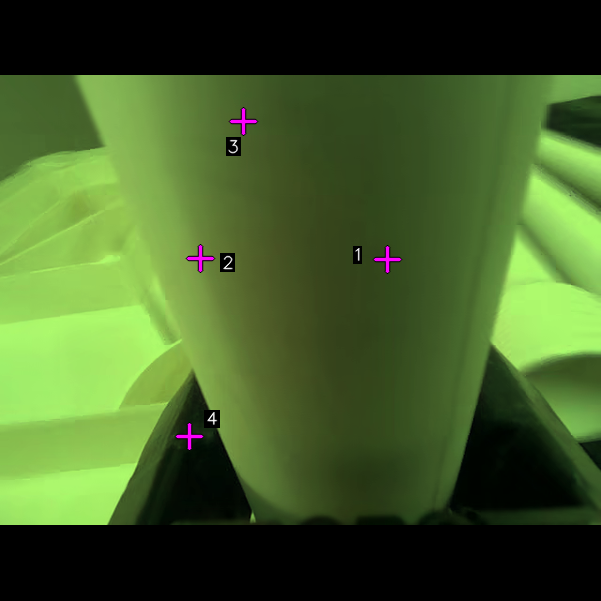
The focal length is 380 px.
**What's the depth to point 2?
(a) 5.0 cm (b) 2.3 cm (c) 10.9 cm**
(a) 5.0 cm

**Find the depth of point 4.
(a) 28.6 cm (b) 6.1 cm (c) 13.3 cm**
(b) 6.1 cm

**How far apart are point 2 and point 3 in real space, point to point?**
1.9 cm

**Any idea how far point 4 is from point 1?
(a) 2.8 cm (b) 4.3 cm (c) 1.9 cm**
(b) 4.3 cm

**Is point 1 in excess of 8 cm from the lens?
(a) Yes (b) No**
(b) No

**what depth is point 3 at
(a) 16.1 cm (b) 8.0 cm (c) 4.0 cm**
(c) 4.0 cm

